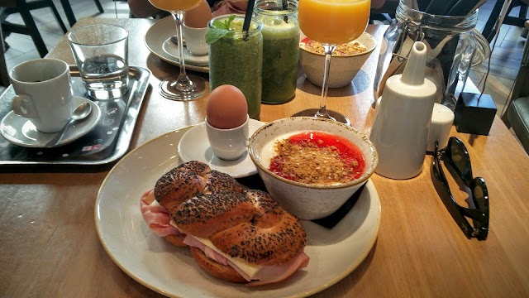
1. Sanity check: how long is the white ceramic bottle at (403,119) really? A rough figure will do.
15 centimeters
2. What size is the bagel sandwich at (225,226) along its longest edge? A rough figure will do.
15 centimeters
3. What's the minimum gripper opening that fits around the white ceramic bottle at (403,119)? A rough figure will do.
6 centimeters
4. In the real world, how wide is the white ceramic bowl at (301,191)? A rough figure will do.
12 centimeters
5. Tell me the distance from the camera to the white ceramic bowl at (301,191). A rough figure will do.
54 centimeters
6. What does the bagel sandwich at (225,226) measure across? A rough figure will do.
8 centimeters
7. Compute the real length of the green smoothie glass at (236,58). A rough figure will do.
13 centimeters
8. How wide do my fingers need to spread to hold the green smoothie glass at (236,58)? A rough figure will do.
7 centimeters
